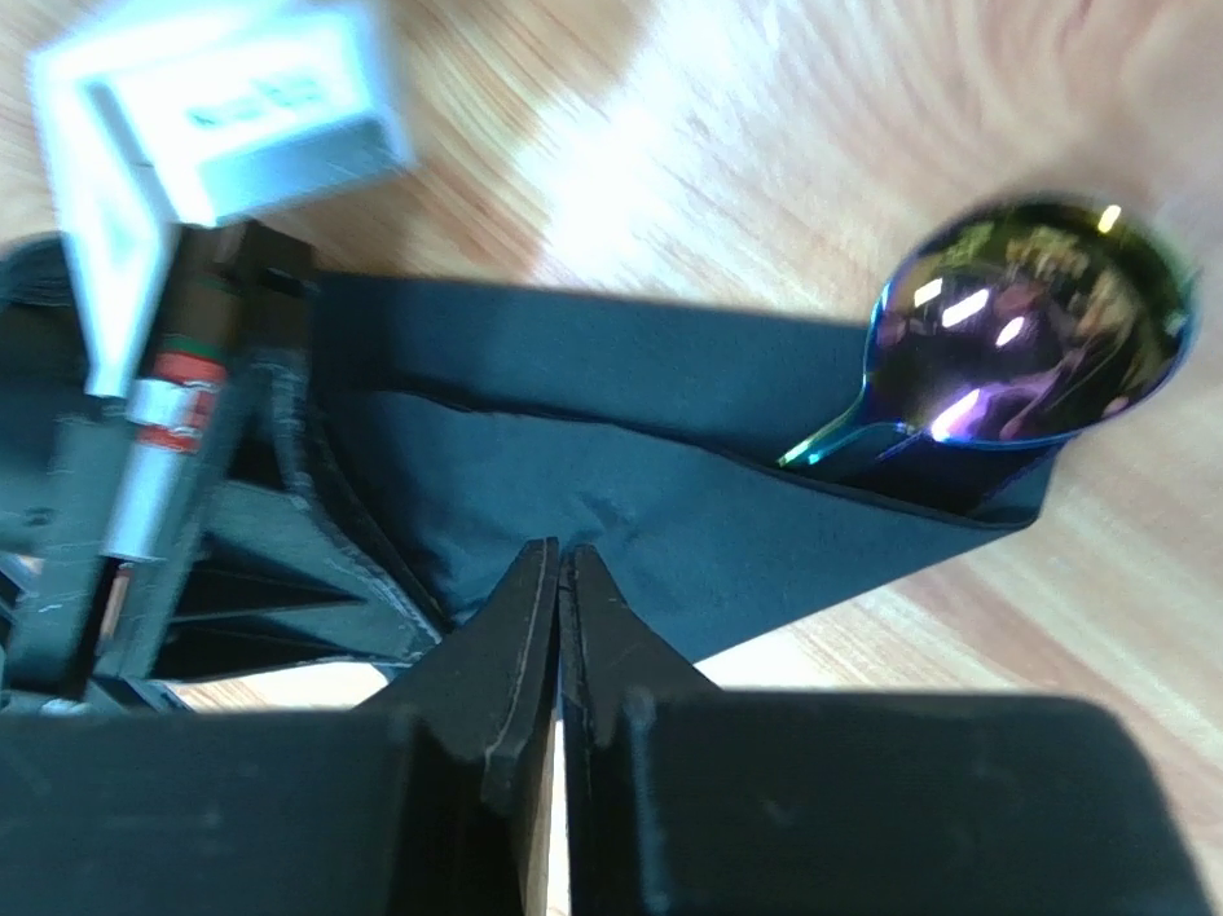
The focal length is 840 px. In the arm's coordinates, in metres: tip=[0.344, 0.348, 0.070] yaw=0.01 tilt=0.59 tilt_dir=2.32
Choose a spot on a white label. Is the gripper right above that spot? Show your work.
White label: at (219, 105)
Spot straight below the gripper: (642, 454)
Offset right in the picture ≈ -0.045 m
Offset up in the picture ≈ 0.075 m
Picture right, in the arm's axes = (cos(yaw), sin(yaw)) = (cos(0.01), sin(0.01)) = (1.000, 0.010)
Picture up, in the arm's axes = (-sin(yaw), cos(yaw)) = (-0.010, 1.000)
Move = offset right * picture right + offset up * picture up = -0.045 * (1.000, 0.010) + 0.075 * (-0.010, 1.000) = (-0.046, 0.075) m
New position = tip + move = (0.344, 0.348) + (-0.046, 0.075) = (0.298, 0.423) m
Length of the move = sqrt((-0.046)^2 + 0.075^2) = 0.088 m
Lined up (within 0.02 m)? 0.088 >= 0.02, so no
